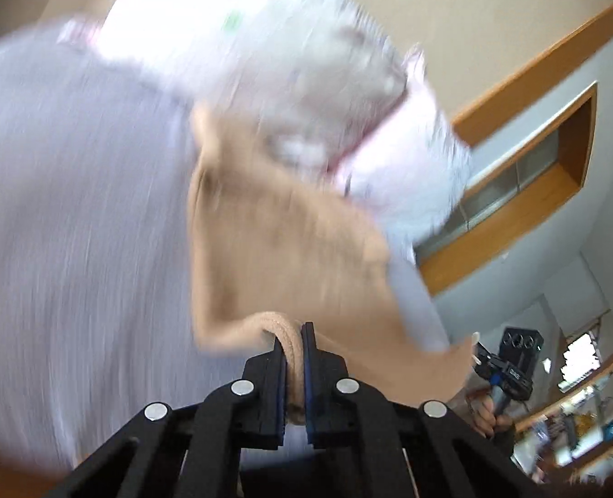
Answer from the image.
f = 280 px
Please report the distance between the lens and the small tan knitted garment @ [277, 247]. Answer in centimetres. Just the number.

29.6

Where along the depth axis is the surface at [216, 167], counting from the camera in centimetres? Just the number.

29.4

In terms of distance from the camera, by what margin does the surface at [375, 98] exceed the surface at [338, 83] in centimetres? Just the number.

6.9

Which is at a greater distance from the camera, the surface at [140, 309] or the surface at [379, 171]?

surface at [379, 171]

Identify the one closer to the camera: the surface at [477, 187] or the surface at [496, 102].

surface at [496, 102]

Any idea how far the small tan knitted garment @ [277, 247] is from the surface at [338, 83] in centimetres? Just the number.

34.9

